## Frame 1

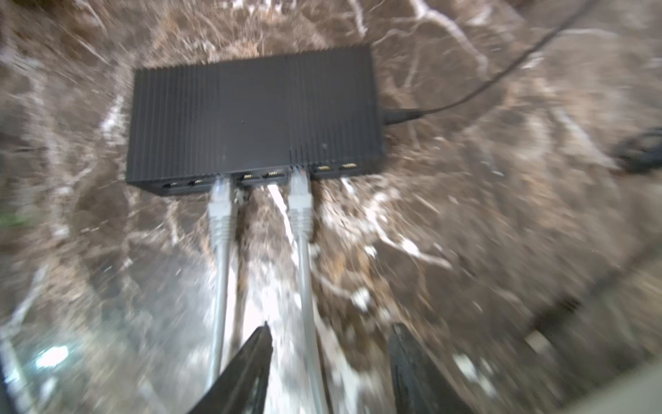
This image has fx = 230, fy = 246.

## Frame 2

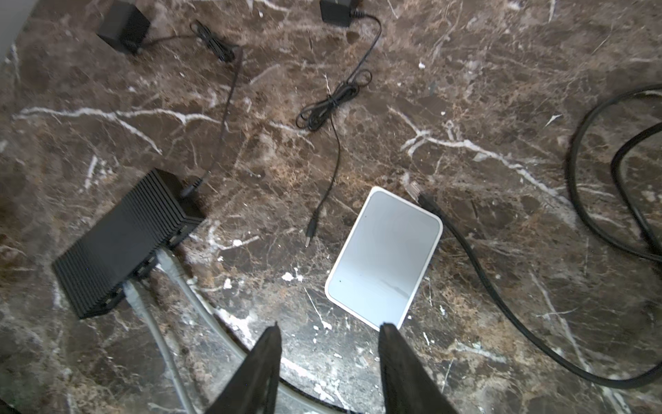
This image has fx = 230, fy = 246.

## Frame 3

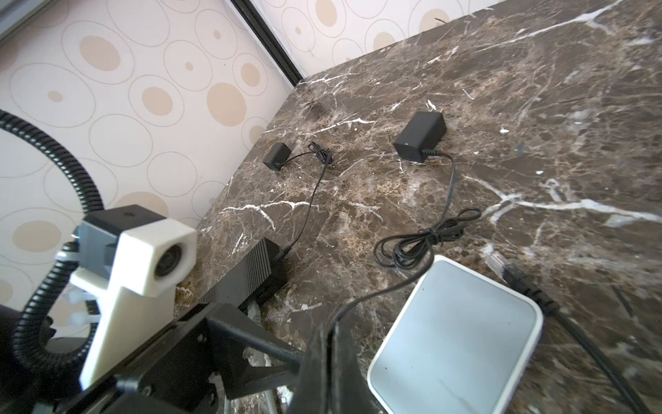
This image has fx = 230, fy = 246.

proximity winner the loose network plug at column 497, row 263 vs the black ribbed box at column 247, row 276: the loose network plug
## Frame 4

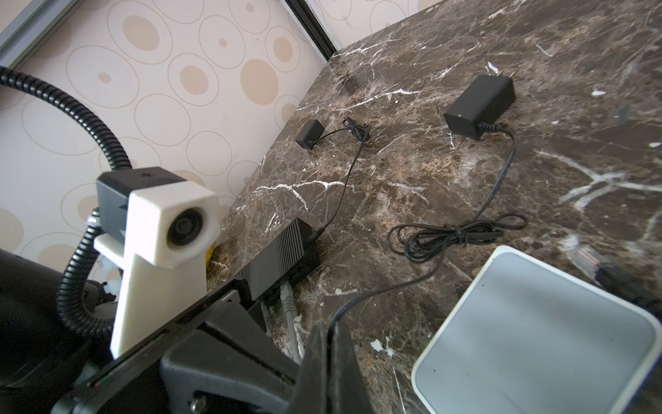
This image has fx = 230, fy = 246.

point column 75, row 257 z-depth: 12.4 cm
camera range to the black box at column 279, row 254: 29.3 cm
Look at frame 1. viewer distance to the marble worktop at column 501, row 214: 13.7 cm
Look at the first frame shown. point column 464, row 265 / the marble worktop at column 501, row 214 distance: 3.7 cm
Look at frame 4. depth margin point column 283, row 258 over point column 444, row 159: 4.6 cm
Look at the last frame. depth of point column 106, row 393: 9.5 cm
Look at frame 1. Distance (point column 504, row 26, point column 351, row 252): 18.3 cm
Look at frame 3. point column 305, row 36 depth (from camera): 61.6 cm
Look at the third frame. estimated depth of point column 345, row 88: 48.6 cm
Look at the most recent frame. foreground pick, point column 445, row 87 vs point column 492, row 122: point column 492, row 122
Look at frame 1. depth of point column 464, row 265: 13.2 cm
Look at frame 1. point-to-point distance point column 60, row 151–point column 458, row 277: 26.7 cm
